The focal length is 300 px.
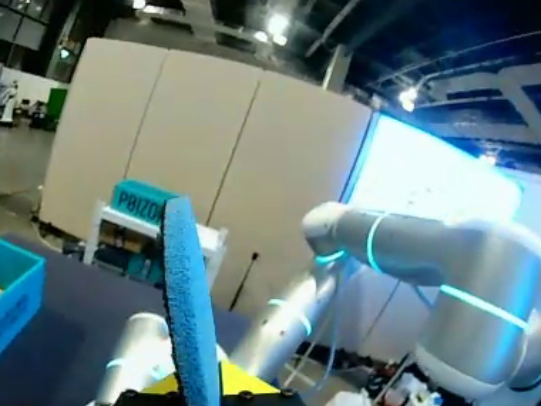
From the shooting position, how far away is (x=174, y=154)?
7.007 ft

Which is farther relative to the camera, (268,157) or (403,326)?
(403,326)

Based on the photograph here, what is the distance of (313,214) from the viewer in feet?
2.062

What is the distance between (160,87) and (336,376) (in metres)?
2.658

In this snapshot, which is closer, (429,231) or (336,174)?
(429,231)

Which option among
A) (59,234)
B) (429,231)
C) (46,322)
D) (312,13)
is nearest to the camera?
(429,231)

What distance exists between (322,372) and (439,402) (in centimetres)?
105.3

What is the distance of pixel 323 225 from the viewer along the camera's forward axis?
587mm

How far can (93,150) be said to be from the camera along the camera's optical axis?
7.000 ft

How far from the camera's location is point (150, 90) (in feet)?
6.848

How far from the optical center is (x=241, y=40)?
21.272 feet

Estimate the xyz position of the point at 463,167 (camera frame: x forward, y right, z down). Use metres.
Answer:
(1.534, 1.168, -0.252)

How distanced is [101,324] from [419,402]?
226.1 centimetres

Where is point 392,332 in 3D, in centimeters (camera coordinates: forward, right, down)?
(235.9, 113.5, 108.7)

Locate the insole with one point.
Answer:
[185, 311]

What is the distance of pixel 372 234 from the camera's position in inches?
17.57

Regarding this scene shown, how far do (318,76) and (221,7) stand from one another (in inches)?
103.32

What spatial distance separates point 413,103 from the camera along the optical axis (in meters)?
6.226
